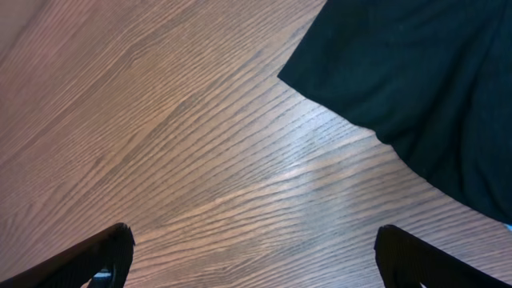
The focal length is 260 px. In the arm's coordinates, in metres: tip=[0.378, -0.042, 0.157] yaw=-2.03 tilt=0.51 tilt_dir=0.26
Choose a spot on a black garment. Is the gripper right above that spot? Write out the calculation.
Black garment: pixel (401, 62)
Going straight down, the gripper lands at: (314, 171)
Gap right in the image ≈ 0.069 m
Gap up in the image ≈ 0.095 m
Image right, in the arm's axes = (cos(yaw), sin(yaw)) = (cos(-2.03), sin(-2.03)) = (-0.443, -0.896)
Image up, in the arm's axes = (-sin(yaw), cos(yaw)) = (0.896, -0.443)
Move = gap right × image right + gap up × image up = 0.069 × (-0.443, -0.896) + 0.095 × (0.896, -0.443) = (0.055, -0.104) m
New position = tip + move = (0.378, -0.042) + (0.055, -0.104) = (0.433, -0.146) m
Distance to move = √(0.055² + (-0.104)²) = 0.118 m
Lined up (within 0.02 m)? 0.118 ≥ 0.02, so no
